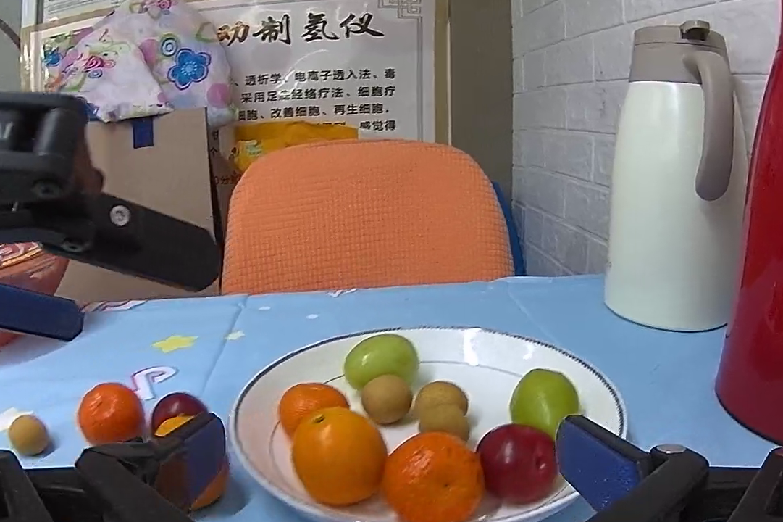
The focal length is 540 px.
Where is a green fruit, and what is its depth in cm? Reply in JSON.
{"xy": [377, 355], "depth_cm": 31.3}
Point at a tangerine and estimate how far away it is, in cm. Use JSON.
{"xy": [292, 401], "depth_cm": 27.0}
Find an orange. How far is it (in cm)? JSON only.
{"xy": [433, 479], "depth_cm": 20.1}
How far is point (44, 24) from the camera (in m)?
0.910
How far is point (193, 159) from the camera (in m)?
0.865
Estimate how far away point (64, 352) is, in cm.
40.2
